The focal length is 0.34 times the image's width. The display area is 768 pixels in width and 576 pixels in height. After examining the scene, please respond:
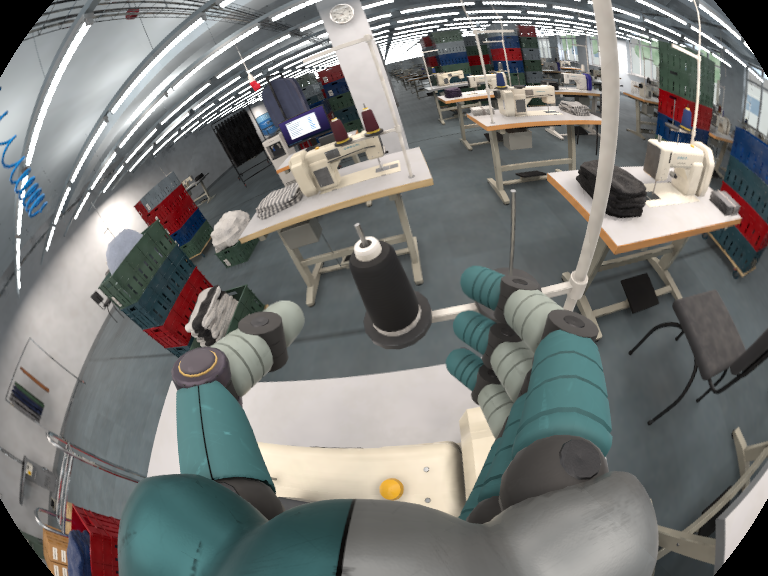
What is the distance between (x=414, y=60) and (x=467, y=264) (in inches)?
1879.29

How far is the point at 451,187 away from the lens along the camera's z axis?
8.443 feet

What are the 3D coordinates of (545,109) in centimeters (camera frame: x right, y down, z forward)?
(149.6, -165.3, 172.6)

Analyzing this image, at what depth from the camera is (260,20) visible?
4.360ft

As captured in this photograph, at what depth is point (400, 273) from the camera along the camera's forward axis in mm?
284

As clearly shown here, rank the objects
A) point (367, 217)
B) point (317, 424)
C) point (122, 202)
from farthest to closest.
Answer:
point (122, 202) → point (367, 217) → point (317, 424)

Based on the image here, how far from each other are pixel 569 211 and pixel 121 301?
3.61 metres

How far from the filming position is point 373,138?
1260mm

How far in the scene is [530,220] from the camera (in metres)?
1.91

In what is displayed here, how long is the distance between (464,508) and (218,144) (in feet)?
42.09

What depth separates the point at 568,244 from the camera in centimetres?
162.6

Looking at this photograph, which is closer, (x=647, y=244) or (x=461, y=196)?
(x=647, y=244)

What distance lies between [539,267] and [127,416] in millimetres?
4307

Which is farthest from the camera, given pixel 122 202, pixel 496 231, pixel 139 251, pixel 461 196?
pixel 122 202

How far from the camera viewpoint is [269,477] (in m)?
0.08

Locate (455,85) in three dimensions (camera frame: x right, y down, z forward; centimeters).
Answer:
(129.2, -365.8, 366.7)

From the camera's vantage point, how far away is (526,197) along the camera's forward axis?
2128 mm

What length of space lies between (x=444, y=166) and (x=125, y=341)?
557.8 cm

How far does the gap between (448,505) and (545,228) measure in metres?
2.13

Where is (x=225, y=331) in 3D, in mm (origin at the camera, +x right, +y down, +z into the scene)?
(-1092, 300, 1577)

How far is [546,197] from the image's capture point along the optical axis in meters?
2.05

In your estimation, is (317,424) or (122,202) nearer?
(317,424)
